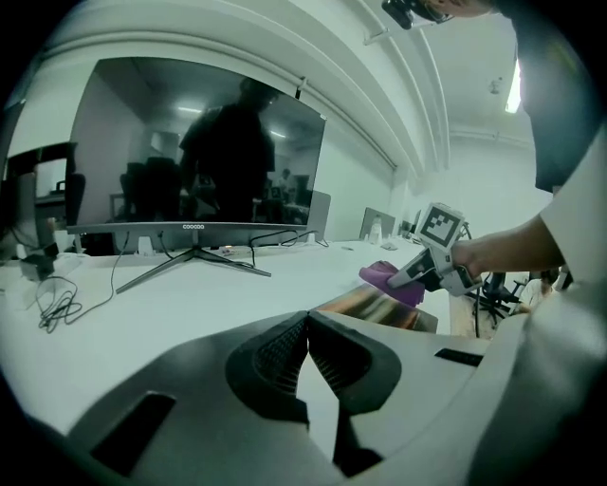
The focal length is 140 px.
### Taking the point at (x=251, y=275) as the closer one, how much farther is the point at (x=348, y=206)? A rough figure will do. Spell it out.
nine hundred fifty millimetres

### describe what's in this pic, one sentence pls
A wrist or gripper camera looks across a white desk in an office, with jaws in the foreground, a large screen on a stand, loose cables, and a person's hand working a second gripper that holds something purple.

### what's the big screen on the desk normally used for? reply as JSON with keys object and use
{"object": "monitor", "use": "displaying output from a computer"}

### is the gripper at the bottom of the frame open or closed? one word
Open

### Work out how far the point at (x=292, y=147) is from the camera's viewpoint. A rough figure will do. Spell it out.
three hundred twenty-seven millimetres

